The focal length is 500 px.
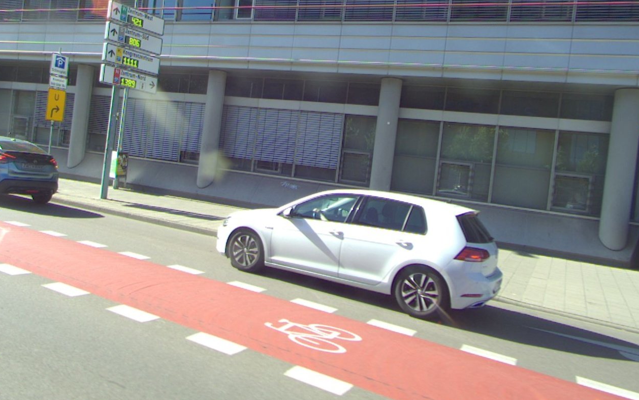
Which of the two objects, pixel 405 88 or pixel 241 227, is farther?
pixel 405 88

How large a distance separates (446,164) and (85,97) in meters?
13.5

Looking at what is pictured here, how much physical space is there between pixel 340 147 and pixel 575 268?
717 centimetres

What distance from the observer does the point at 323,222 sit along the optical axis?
272 inches

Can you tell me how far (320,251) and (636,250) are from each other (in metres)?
10.1

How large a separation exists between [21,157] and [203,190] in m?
6.54

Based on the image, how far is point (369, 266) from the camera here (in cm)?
661

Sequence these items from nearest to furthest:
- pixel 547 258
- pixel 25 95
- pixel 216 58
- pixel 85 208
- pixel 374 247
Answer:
pixel 374 247, pixel 85 208, pixel 547 258, pixel 216 58, pixel 25 95

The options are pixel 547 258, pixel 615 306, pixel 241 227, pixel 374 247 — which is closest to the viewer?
pixel 374 247

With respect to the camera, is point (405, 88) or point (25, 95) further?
point (25, 95)

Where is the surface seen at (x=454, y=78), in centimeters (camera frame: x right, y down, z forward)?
(365, -320, 1397)

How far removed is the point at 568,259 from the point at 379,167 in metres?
5.29

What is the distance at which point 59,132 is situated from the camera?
19.7 meters

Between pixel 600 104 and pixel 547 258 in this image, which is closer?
pixel 547 258

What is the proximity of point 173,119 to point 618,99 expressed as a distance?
1369cm

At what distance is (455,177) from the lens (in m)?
15.3

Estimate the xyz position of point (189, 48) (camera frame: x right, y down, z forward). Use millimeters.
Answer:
(-4390, -4924, 16362)

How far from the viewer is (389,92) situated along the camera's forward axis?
48.6ft

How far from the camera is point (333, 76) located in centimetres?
1559

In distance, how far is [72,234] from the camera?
8.67 metres

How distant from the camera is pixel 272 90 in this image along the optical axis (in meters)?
16.9

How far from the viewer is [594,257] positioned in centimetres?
1329

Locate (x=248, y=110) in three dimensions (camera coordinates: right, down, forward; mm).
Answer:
(-2470, -2983, 17025)
